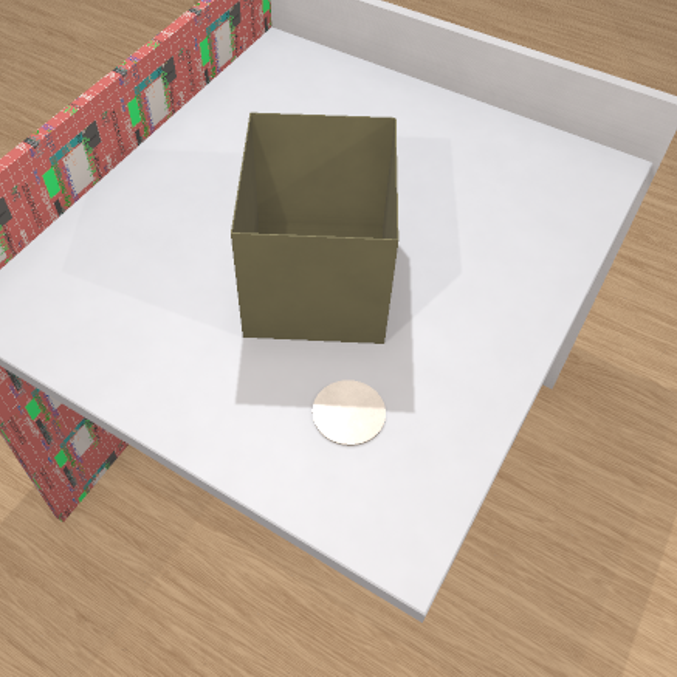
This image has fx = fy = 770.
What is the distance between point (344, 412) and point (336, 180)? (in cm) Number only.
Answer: 34.0
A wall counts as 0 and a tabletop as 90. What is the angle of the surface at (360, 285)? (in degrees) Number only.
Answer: 0
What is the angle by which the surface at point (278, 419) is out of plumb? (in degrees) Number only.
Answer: 90
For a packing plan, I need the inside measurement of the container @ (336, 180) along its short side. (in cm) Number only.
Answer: 18.9
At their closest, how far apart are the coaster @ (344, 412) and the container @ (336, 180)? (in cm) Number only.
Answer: 6.3
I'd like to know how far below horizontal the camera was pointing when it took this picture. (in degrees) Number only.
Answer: 55
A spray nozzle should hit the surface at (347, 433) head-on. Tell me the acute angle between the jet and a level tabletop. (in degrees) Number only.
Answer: 90
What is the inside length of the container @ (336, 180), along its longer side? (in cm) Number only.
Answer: 21.4
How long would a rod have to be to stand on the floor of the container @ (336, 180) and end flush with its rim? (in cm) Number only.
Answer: 20.6
